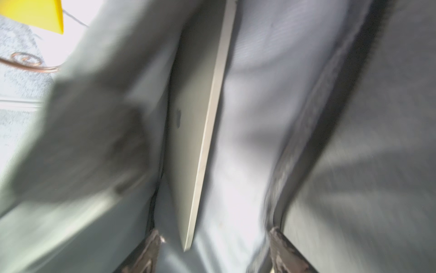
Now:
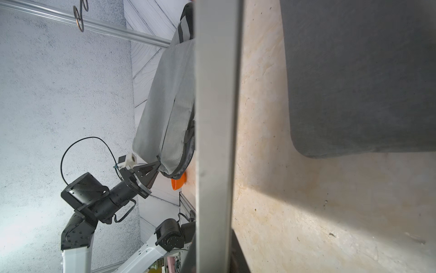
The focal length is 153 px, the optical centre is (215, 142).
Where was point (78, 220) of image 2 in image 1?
moved
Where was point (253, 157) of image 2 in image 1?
out of view
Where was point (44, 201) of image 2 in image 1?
out of view
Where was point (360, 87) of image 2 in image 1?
out of view
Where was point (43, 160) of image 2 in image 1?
out of view
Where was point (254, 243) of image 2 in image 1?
out of view
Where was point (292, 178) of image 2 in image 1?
out of view
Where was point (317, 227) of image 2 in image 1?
out of view
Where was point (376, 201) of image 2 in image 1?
out of view
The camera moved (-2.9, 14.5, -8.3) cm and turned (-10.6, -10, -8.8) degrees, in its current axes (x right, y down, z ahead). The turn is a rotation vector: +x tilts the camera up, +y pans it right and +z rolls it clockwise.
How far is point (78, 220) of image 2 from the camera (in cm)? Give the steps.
Match in image 1: it moved, so can't triangulate
Depth ≈ 37.5 cm
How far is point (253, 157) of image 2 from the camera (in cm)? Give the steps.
Match in image 1: out of view, so can't triangulate
Depth ≈ 29.8 cm
